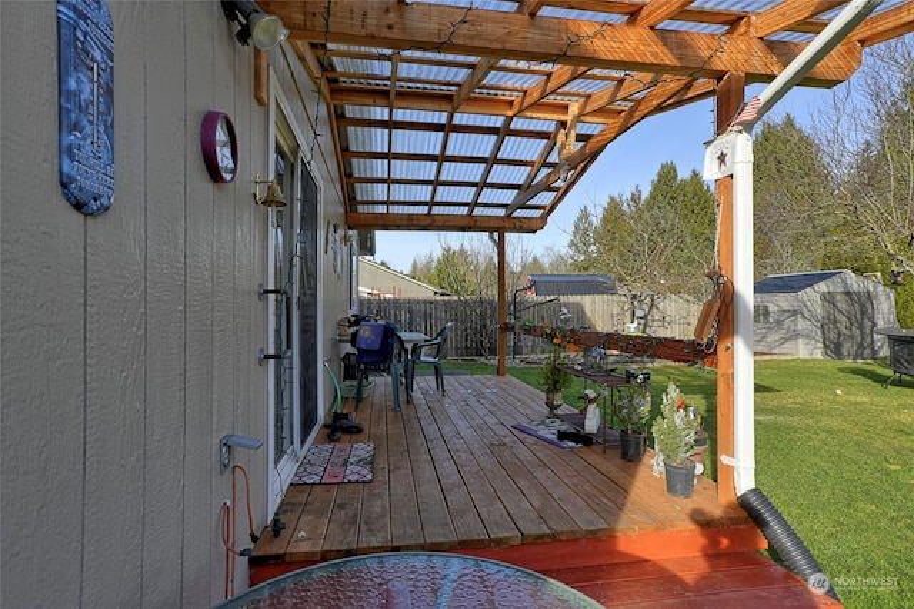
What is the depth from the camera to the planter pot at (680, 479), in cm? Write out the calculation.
Opposite edges: (687, 459), (687, 498)
Physical size across the view ~ 20.3 cm
Size in the image = 498 - 459 = 39 px
Focal length ~ 490 px
Depth = focal length * physical size / size in the image = 490 * 20.3 / 39 = 255.1 cm
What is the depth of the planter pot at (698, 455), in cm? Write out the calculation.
Opposite edges: (703, 430), (696, 475)
Physical size across the view ~ 26.5 cm
Size in the image = sqrt((703 - 696)**2 + (475 - 430)**2) = 46 px
Depth = focal length * physical size / size in the image = 490 * 26.5 / 46 = 282.3 cm
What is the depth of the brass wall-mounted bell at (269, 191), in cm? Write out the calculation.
Opposite edges: (252, 193), (283, 194)
Physical size across the view ~ 12.6 cm
Size in the image = sqrt((283 - 252)**2 + (194 - 193)**2) = 31 px
Depth = focal length * physical size / size in the image = 490 * 12.6 / 31 = 199.2 cm
